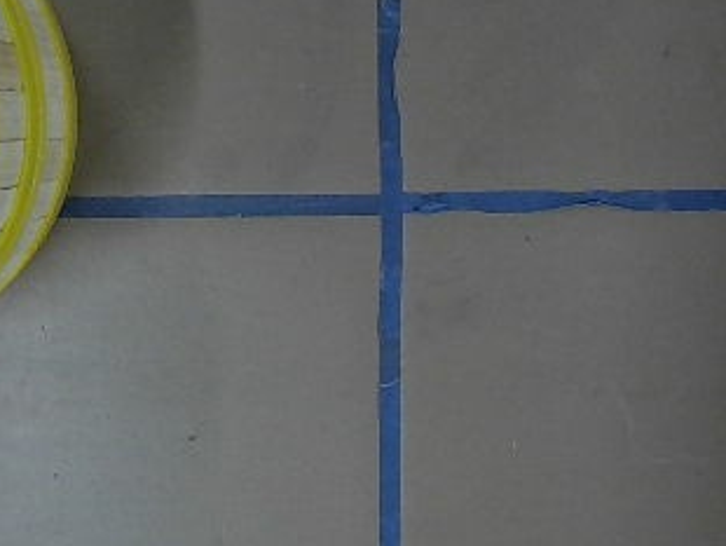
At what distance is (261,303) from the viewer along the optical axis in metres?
0.497

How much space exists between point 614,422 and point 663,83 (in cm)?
15.6

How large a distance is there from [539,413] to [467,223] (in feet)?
0.313

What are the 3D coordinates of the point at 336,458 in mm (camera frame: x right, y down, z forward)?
(-13, 87, 507)

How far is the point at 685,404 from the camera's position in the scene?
50.9 centimetres

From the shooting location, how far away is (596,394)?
50.7 cm

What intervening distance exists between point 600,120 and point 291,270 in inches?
6.06

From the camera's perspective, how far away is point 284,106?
0.486 meters

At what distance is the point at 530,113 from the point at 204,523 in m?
0.242

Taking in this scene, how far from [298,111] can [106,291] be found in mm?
120

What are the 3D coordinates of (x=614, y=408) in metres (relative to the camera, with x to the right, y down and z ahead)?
(0.117, 0.063, 0.508)

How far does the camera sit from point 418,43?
1.588ft

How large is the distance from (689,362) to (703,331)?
0.051 feet

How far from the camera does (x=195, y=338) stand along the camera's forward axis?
49.8cm

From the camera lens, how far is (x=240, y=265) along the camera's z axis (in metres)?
0.494

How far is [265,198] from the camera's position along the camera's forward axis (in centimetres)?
49.1

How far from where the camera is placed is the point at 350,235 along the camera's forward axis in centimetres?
49.4

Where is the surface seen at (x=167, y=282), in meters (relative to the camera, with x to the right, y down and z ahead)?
(-0.089, 0.004, 0.494)
